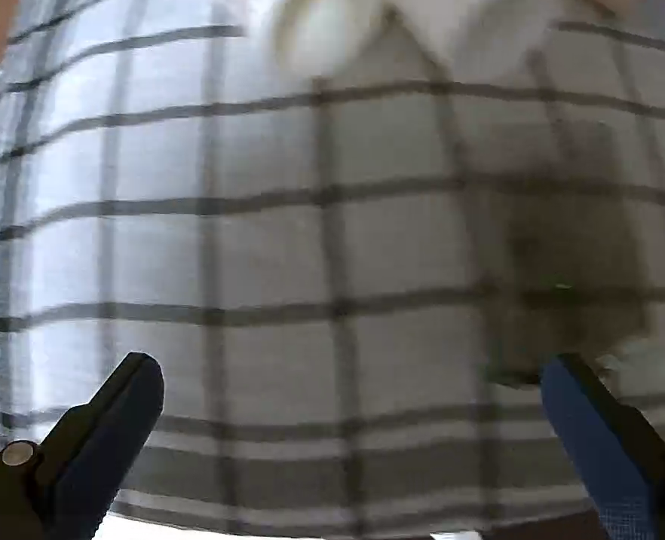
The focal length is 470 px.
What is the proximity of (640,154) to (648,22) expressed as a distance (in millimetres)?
106

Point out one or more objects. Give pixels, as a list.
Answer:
- glass [569, 264]

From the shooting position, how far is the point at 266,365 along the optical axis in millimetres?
204

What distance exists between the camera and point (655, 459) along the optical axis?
0.204 ft

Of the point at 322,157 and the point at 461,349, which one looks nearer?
the point at 461,349

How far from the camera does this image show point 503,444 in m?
0.187

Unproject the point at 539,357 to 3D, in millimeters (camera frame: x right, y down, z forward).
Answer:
(92, 41, 192)

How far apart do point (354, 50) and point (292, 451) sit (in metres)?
0.200

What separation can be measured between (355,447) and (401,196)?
0.380ft

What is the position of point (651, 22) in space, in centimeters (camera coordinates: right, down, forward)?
(20.7, -15.5, 21.5)

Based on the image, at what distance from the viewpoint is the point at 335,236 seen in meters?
0.211

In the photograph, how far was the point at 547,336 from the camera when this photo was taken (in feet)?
0.633

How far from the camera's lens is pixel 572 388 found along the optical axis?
0.294 feet

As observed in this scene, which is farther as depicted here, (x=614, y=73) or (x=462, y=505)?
(x=614, y=73)

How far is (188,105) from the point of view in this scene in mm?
231

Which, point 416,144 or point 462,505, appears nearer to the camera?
point 462,505

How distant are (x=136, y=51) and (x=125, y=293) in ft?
0.482

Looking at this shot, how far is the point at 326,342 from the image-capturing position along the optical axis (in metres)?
0.203
